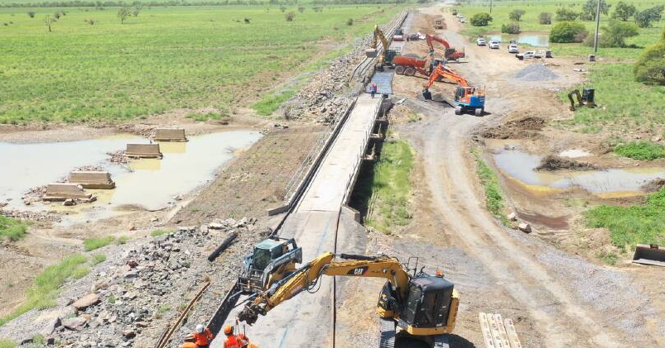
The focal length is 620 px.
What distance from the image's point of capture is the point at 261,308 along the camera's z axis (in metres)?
13.4

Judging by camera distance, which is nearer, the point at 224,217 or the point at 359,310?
the point at 359,310

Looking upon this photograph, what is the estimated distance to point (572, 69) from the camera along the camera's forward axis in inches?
2648

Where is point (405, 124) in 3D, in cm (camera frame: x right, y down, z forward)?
(522, -355, 4488)

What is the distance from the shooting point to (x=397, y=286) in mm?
15805

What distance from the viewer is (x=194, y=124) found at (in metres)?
46.0

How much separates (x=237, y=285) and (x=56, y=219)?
14763mm

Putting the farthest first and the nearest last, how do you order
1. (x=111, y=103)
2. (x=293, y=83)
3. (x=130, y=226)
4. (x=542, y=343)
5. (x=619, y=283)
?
(x=293, y=83), (x=111, y=103), (x=130, y=226), (x=619, y=283), (x=542, y=343)

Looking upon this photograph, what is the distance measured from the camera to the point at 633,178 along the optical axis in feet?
114

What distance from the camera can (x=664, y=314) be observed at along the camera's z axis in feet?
63.5

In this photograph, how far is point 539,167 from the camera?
36.6 metres

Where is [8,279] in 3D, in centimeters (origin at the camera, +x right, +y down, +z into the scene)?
(-1164, 380, 2154)

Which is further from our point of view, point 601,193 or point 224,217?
point 601,193

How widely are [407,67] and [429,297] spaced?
1862 inches

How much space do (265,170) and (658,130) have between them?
26.6m

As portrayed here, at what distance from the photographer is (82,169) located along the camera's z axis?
1339 inches

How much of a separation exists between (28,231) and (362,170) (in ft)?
53.7

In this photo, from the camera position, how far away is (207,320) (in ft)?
55.2

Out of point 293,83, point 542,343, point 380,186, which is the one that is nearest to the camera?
point 542,343

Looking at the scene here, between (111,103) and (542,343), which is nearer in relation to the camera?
(542,343)

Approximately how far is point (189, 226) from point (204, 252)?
4475 millimetres

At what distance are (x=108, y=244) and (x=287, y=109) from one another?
26.0 metres

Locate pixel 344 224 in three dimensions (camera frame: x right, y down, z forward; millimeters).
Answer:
(489, 2031, 24634)
